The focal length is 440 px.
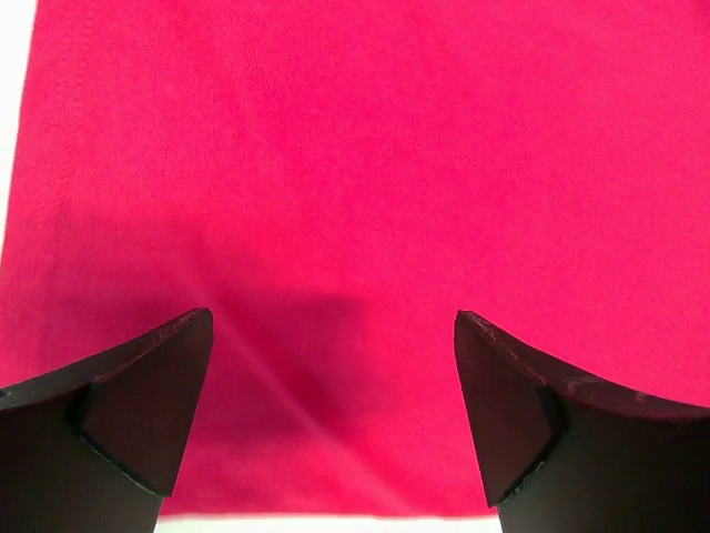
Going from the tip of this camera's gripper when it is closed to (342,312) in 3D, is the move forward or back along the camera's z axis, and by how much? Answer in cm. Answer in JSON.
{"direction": "forward", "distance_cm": 7.4}

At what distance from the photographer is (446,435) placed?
0.256 m

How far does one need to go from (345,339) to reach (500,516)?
130 millimetres

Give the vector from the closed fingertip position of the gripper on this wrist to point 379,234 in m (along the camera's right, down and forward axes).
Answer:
(0.022, -0.035, 0.073)

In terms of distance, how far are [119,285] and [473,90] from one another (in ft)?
0.643

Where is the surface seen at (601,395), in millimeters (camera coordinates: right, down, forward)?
(45, 22, 76)

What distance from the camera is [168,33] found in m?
0.182

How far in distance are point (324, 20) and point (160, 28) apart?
0.233ft

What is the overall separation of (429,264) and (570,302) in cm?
9.9

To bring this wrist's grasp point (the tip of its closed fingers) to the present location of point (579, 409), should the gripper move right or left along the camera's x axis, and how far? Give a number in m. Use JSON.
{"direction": "right", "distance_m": 0.042}

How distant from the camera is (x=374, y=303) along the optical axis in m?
0.229

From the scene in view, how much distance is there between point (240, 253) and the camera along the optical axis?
0.205 m

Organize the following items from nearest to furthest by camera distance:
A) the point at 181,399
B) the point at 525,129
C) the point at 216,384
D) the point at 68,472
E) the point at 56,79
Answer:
the point at 68,472 < the point at 181,399 < the point at 56,79 < the point at 216,384 < the point at 525,129

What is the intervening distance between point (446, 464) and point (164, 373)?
0.654ft

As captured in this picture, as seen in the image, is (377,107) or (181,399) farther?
(377,107)

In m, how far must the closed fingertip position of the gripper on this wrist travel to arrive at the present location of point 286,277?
0.068

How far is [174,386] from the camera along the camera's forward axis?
0.392ft

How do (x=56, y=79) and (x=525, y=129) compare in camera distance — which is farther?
(x=525, y=129)

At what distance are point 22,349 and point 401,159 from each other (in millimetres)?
194

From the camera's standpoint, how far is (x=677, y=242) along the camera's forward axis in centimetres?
27.4

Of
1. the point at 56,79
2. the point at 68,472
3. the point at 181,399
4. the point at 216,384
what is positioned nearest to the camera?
the point at 68,472

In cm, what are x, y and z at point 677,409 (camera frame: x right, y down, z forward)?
(5.1, 2.1, 6.7)

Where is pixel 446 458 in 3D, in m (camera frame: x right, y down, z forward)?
(0.059, 0.110, 0.256)

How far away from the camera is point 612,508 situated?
64 millimetres

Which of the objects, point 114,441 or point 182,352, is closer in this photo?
point 114,441

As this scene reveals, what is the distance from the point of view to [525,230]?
0.246 m

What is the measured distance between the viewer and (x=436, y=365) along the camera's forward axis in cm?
24.7
